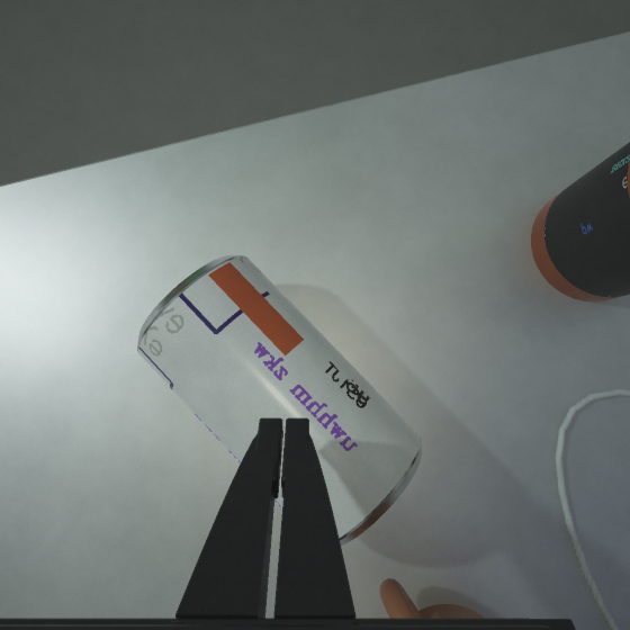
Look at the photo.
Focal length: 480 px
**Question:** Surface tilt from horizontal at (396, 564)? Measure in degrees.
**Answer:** 0

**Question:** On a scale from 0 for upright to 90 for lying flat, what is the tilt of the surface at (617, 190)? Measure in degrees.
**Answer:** 0

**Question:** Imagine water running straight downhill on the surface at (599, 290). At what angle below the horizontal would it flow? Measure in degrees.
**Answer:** 90

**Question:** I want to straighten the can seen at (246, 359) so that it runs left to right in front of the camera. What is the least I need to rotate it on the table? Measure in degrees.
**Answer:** 46

